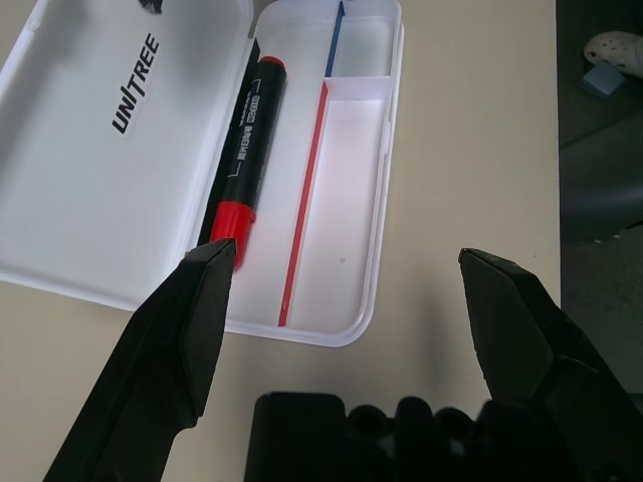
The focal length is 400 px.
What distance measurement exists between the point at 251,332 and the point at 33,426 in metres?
0.11

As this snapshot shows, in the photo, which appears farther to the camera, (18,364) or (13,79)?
(18,364)

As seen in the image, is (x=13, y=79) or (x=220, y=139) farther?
(x=220, y=139)

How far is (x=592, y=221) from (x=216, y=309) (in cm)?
37.8

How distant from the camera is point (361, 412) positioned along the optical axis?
0.07 m

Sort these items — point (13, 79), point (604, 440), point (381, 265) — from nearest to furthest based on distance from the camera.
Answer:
point (604, 440)
point (13, 79)
point (381, 265)

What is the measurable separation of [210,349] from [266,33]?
213 millimetres

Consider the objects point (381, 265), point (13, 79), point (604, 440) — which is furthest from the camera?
point (381, 265)

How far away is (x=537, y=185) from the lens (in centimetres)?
18.0

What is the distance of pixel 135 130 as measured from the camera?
178 millimetres

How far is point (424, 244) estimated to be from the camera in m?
0.18

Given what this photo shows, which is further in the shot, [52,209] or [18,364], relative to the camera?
[18,364]

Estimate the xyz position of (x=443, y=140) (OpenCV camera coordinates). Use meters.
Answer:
(0.061, -0.052, 0.199)

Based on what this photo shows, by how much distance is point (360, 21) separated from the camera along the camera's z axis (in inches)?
9.26

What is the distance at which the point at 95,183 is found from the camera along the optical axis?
16.1 centimetres

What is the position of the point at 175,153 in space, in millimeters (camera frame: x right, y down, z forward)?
(-72, -44, 194)

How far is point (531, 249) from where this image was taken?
0.559ft

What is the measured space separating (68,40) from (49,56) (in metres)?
0.01

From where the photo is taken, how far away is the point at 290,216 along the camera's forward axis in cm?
19.7

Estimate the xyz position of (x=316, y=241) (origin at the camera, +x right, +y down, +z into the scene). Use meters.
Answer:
(-0.002, -0.001, 0.190)

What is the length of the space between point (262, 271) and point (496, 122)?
137mm

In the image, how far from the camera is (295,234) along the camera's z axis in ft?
0.63

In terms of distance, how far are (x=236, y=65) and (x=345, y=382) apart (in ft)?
0.59
